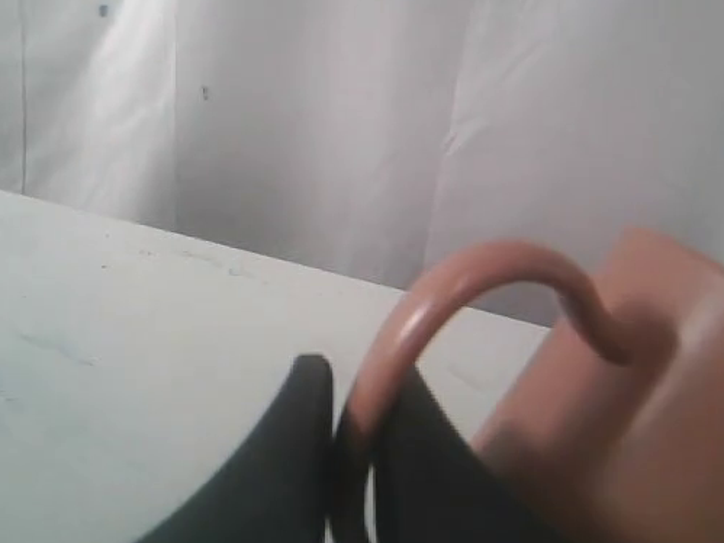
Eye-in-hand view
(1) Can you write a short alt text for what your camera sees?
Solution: Close-up of a pinkish mug with a curved handle near dark gripper fingers, above a pale surface with a white sheet behind.
(2) camera to the white curtain @ (401, 77) distance pls
Use inches. Roughly is fine. Just the number.
Solution: 23
(3) ok so pixel (67, 540) and pixel (385, 169), which one is further away from the camera in this shot
Solution: pixel (385, 169)
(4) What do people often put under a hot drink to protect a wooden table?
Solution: A coaster
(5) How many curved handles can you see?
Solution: Just one
(6) What's the depth of pixel (196, 308) in this frame, in inches? Roughly is fine. Just the number.
Solution: 20
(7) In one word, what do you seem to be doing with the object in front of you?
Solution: Grasping
